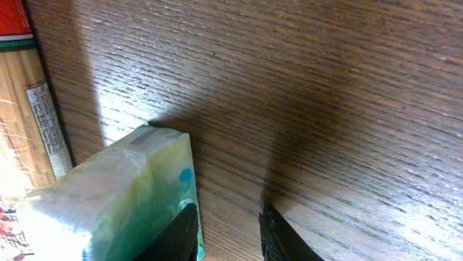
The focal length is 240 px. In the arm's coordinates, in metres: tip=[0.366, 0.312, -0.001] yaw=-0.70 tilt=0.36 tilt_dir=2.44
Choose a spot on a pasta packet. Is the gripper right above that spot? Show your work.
Pasta packet: pixel (29, 109)
Going straight down, the gripper lands at: (235, 203)
Gap right in the picture: about -0.091 m
Gap up in the picture: about 0.037 m
Picture right, in the arm's axes = (cos(yaw), sin(yaw)) = (cos(-0.70), sin(-0.70)) = (0.765, -0.644)
Picture up, in the arm's axes = (-sin(yaw), cos(yaw)) = (0.644, 0.765)
Move = gap right * picture right + gap up * picture up = -0.091 * (0.765, -0.644) + 0.037 * (0.644, 0.765) = (-0.046, 0.087) m
Target = tip + move = (0.366, 0.312) + (-0.046, 0.087) = (0.320, 0.399) m
Length of the move = sqrt((-0.046)^2 + 0.087^2) = 0.098 m
Lined up (within 0.02 m)? 0.098 >= 0.02, so no
